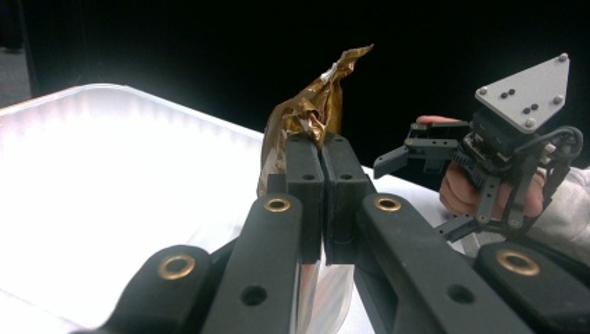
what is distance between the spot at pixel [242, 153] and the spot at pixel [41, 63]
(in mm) 1282 mm
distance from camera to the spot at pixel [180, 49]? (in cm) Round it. 107 cm
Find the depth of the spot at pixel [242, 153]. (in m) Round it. 0.26 m
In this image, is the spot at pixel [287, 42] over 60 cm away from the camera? Yes
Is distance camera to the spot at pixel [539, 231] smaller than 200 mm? No
